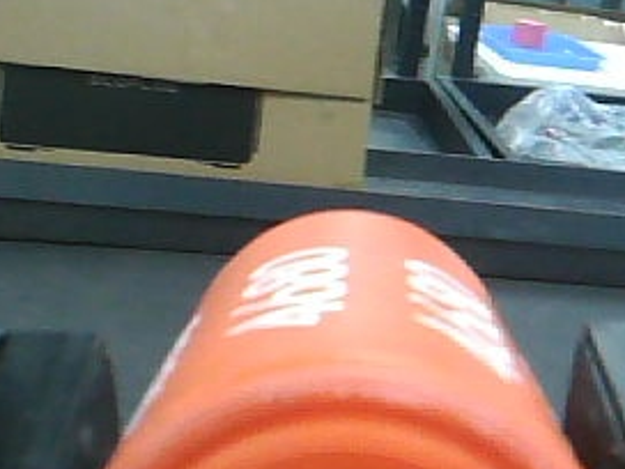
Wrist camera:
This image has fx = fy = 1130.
I'm wondering how far point (x=267, y=166) is from point (x=582, y=104). Measure in cm.
Answer:
84.2 cm.
Measure point (x=267, y=67) to point (x=97, y=97), straight line. Measure in cm.
Answer:
15.2 cm.
camera distance: point (x=348, y=28) less than point (x=230, y=449)? (Y/N)
Answer:
N.
From where this photo was taken, how far away is point (x=267, y=67), in cm?
Answer:
100.3 cm.
